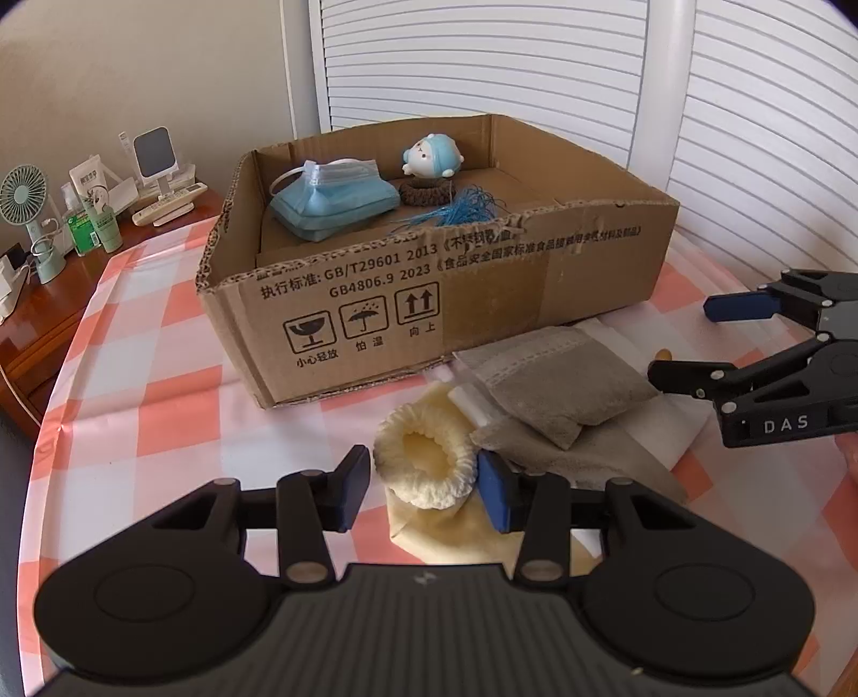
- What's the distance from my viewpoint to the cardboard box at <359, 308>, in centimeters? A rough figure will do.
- The cardboard box at <359, 308> sits about 16 cm away.
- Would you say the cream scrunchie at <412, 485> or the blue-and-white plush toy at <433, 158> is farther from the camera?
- The blue-and-white plush toy, by depth.
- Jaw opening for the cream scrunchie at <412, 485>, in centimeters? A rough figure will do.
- 4 cm wide.
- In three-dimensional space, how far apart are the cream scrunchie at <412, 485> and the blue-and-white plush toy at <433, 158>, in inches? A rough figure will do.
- 11 in or so.
